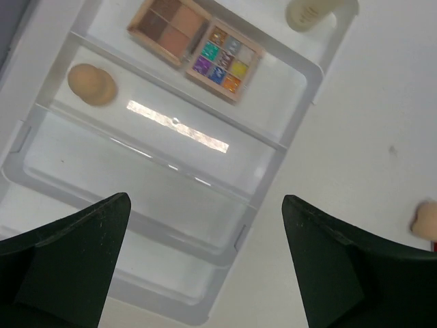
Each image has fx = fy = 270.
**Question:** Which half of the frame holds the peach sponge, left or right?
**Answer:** Left

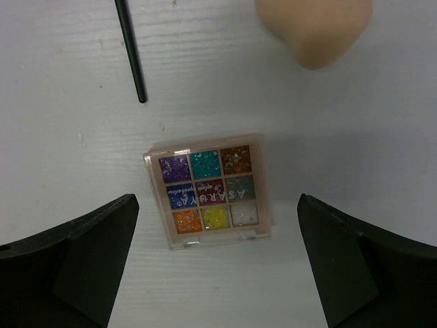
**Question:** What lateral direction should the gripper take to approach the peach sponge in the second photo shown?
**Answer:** Right

